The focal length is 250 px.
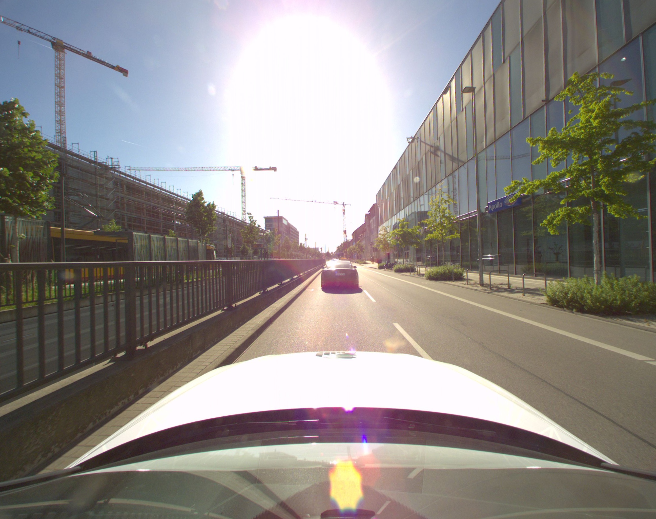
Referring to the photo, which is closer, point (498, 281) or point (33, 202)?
point (33, 202)

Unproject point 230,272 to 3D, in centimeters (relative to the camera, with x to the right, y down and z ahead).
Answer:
(-215, 30, 516)

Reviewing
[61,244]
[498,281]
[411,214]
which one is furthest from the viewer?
[411,214]

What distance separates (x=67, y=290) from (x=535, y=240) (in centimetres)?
1787

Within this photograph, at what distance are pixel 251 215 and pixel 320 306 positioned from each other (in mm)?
21584

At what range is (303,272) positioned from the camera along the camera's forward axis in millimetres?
17772

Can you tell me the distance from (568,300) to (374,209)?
61400mm

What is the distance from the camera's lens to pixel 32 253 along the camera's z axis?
844 centimetres

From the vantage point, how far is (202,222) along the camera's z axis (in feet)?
54.6

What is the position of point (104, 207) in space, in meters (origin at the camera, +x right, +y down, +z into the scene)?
(-42.10, -9.25, 45.23)

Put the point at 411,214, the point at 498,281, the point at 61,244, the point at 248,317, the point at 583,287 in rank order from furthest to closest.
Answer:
1. the point at 411,214
2. the point at 498,281
3. the point at 61,244
4. the point at 583,287
5. the point at 248,317

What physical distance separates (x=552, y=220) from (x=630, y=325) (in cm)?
421

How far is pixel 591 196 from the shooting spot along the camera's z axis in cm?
712

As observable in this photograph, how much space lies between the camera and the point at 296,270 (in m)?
13.7

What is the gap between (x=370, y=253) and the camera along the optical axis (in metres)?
77.7

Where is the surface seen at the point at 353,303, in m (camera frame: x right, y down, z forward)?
(0.73, 1.55, 8.56)

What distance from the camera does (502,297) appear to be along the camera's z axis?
9.36 meters

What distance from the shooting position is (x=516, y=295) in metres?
9.37

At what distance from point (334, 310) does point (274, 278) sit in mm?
2733

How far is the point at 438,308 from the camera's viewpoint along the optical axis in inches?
295

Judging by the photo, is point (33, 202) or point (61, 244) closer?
point (33, 202)

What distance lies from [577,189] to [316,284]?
11903 millimetres

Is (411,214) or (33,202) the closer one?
(33,202)
